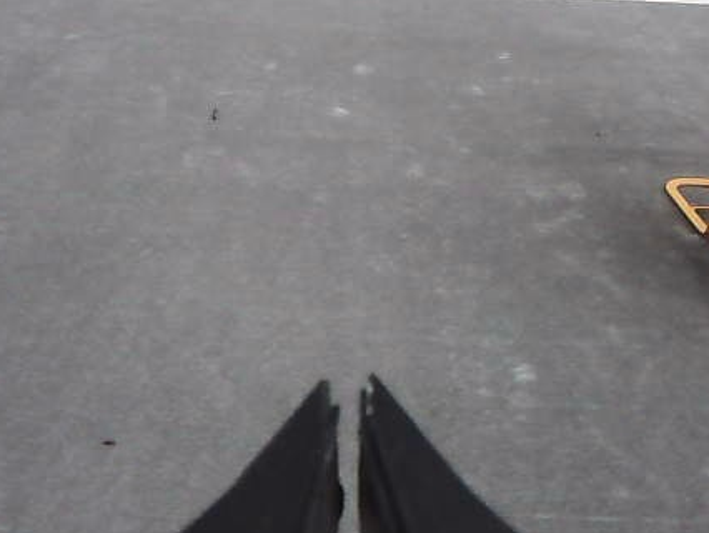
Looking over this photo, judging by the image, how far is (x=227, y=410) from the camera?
0.878 ft

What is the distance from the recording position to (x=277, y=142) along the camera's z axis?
1.416 ft

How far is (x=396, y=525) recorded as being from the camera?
84 mm

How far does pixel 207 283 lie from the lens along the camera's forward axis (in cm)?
32.4

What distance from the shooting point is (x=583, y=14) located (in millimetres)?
663

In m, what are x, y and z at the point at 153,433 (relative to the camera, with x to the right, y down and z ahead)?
(-0.067, 0.056, 0.257)

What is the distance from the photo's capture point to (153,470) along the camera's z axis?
246 mm

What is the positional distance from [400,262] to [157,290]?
0.11m

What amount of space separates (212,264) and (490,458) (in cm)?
14.8

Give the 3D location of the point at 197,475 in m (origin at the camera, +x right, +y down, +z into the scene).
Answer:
(-0.050, 0.066, 0.245)

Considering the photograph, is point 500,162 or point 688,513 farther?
point 500,162

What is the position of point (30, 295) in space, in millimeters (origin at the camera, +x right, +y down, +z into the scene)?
(-132, 12, 310)

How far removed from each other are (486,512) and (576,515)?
0.565 feet

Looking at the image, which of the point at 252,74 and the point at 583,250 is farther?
the point at 252,74

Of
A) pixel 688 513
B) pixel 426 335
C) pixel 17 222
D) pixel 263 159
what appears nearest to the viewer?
pixel 688 513

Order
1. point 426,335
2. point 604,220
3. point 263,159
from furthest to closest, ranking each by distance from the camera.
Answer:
1. point 263,159
2. point 604,220
3. point 426,335

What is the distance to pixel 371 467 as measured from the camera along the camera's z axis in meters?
0.10

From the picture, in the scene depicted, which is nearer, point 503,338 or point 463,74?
point 503,338

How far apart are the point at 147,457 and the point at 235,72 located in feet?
1.06

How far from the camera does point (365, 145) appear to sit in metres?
0.43

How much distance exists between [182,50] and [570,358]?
0.37m

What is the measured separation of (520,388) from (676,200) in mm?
177

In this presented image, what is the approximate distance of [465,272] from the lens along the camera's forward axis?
342 mm
